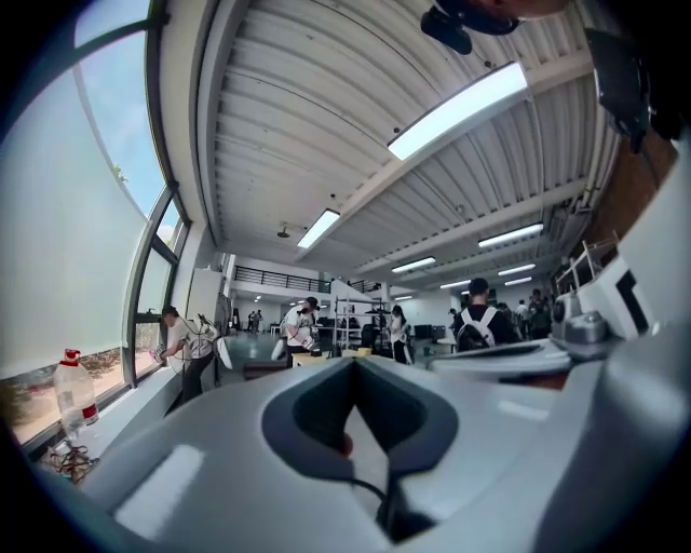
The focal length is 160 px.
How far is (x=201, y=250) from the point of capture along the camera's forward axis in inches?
80.79

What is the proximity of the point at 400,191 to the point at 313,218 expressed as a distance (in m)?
1.372

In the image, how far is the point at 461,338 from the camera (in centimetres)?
106.2

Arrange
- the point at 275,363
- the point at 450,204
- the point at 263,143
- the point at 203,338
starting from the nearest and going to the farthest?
the point at 263,143 → the point at 203,338 → the point at 450,204 → the point at 275,363

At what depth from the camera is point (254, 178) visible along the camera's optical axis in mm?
1647

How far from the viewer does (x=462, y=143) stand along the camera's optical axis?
1.151 meters

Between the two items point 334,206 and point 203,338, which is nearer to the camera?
point 203,338

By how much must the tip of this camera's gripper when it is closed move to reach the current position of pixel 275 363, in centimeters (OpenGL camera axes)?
(-152.1, -174.8, -286.6)

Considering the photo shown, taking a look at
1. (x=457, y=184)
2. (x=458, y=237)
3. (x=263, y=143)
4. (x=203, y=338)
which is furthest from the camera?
(x=458, y=237)

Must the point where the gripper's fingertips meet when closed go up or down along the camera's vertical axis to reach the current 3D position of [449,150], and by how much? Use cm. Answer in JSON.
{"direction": "up", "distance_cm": 135.5}

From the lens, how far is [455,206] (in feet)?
6.874

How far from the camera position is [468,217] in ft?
7.553

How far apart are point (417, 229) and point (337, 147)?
201.1 cm

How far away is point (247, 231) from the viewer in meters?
2.766

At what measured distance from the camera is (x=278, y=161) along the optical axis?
1460mm

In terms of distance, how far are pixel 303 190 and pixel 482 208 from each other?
2680 mm

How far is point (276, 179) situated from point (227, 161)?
0.621 meters

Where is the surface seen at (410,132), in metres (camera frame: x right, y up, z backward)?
(0.441, 1.032, -0.894)

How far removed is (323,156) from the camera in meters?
1.444

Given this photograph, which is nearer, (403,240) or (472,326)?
(472,326)

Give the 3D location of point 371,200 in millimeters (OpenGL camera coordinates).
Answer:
(317, 1053, -2112)

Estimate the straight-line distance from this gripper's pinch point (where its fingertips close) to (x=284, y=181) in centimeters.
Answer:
219.2

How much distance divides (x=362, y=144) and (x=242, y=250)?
3140mm

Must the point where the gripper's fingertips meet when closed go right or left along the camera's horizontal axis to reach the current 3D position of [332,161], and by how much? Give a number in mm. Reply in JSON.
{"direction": "left", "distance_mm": 187}

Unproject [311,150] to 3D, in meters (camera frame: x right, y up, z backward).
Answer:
(-0.376, 1.266, -1.374)

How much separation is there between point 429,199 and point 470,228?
1092 millimetres
